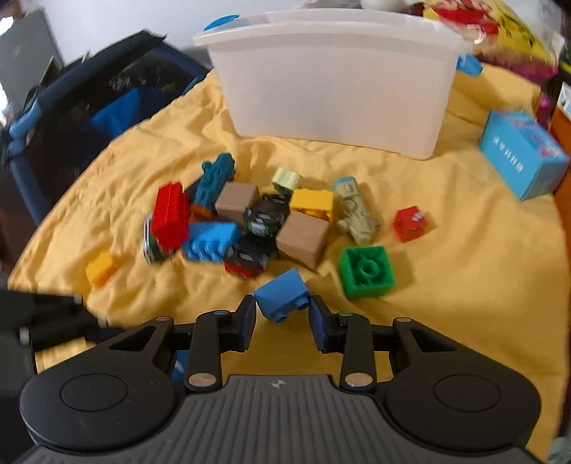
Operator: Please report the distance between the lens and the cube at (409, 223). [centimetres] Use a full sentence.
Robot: The distance from the camera to the cube at (409, 223) is 19.1 centimeters.
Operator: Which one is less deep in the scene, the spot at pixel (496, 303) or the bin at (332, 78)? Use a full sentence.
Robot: Of the spot at pixel (496, 303) and the bin at (332, 78), the one in front from the camera's view is the spot at pixel (496, 303).
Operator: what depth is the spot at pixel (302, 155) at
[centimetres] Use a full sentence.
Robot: Relative to the camera, the spot at pixel (302, 155) sits at a depth of 26.7 centimeters.
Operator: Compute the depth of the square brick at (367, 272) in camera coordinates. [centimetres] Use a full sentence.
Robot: The z-distance from the camera to the square brick at (367, 272) is 17.6 centimeters.
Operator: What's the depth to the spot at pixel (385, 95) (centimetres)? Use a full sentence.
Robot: In this image, the depth of the spot at pixel (385, 95) is roughly 20.7 centimeters.
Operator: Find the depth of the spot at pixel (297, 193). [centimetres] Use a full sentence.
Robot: From the viewpoint of this photo, the spot at pixel (297, 193) is 20.7 centimeters away.
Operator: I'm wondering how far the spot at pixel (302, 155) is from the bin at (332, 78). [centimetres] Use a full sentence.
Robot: The Euclidean distance from the bin at (332, 78) to the spot at pixel (302, 155) measures 8.7 centimeters.
